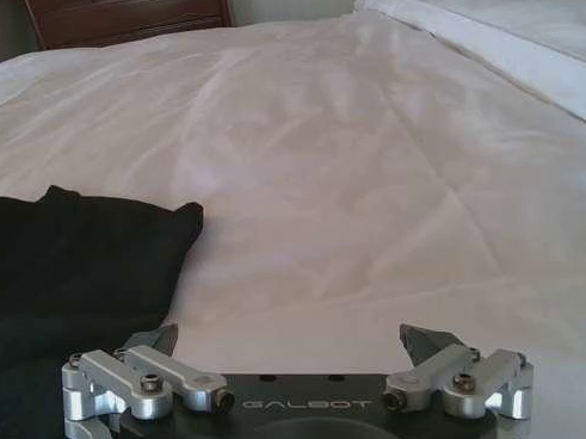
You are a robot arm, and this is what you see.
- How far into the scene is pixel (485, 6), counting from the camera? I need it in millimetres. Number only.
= 706
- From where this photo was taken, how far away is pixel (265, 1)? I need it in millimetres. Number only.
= 3122
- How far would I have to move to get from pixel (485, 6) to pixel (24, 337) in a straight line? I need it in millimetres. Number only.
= 731
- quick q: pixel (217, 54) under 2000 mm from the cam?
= Yep
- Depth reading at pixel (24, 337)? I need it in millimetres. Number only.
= 296
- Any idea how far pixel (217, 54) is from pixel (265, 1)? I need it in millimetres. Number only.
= 2427
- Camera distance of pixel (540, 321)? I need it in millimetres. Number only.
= 260
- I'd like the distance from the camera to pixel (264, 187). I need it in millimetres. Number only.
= 443
